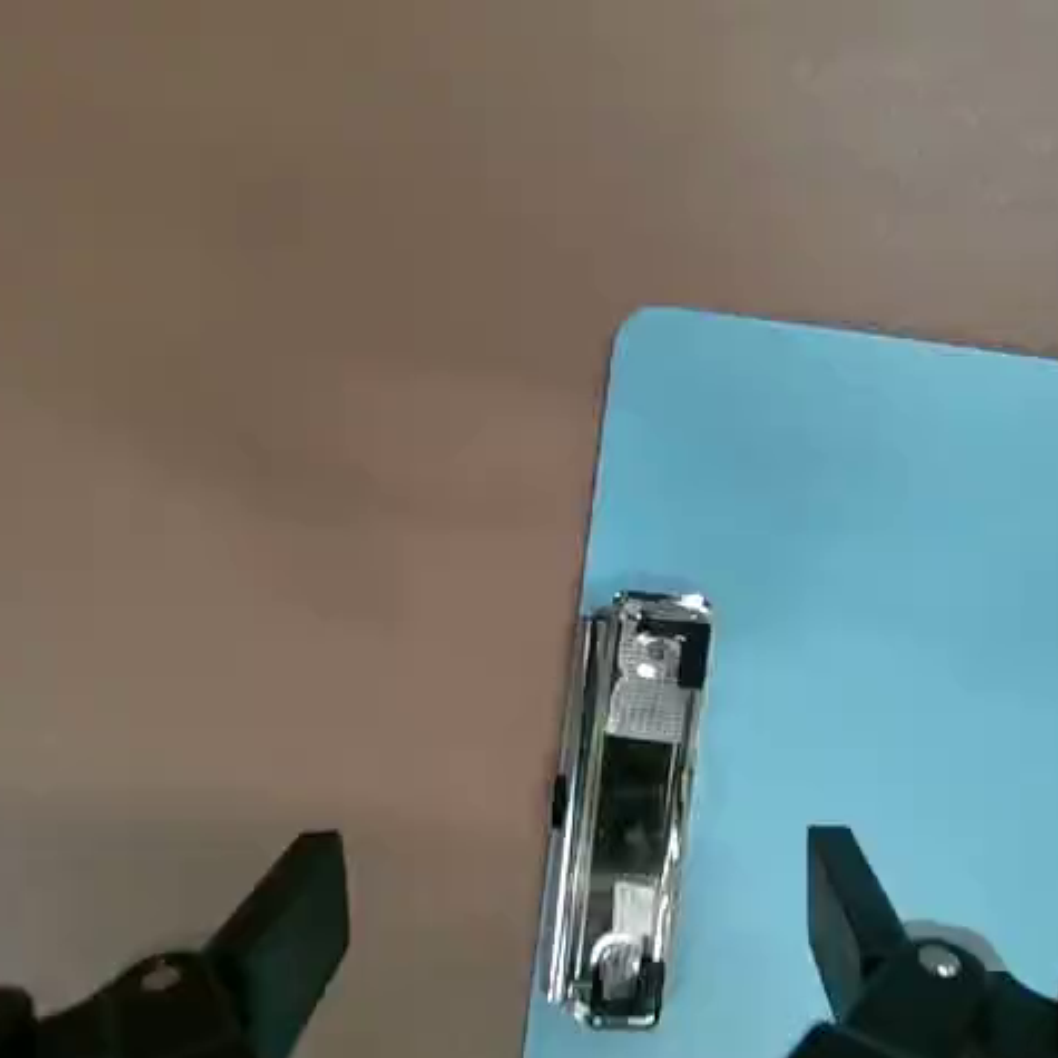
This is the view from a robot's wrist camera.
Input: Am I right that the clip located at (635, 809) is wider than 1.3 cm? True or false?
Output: true
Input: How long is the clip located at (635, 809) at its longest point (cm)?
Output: It comes to about 10.0 cm.
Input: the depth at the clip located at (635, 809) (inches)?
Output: Maybe 7.5 in.
